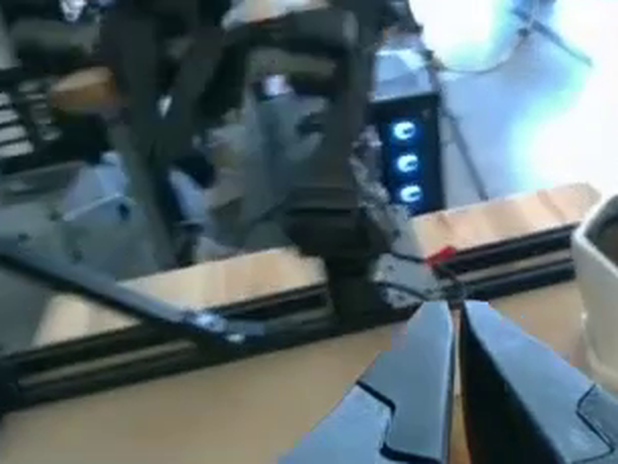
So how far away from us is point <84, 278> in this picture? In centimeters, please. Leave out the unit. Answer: 64.7
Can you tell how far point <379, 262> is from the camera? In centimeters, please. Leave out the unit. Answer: 69.6
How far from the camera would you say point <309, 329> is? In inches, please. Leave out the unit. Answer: 27.6
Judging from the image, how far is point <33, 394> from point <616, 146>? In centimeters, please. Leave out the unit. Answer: 266.8
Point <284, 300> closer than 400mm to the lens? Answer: no
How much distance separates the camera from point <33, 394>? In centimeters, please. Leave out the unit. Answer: 72.1
